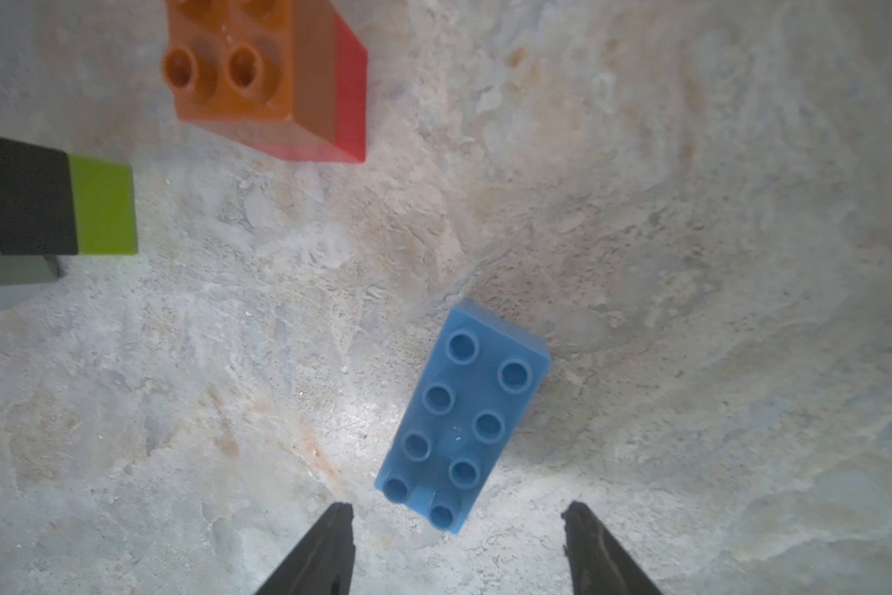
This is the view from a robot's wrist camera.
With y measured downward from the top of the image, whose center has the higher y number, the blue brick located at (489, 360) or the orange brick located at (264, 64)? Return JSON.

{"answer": "the blue brick"}

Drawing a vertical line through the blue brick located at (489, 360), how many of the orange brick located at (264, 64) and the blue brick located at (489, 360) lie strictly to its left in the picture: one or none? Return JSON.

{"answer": "one"}

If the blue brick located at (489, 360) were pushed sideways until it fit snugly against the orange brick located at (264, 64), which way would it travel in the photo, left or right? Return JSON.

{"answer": "left"}

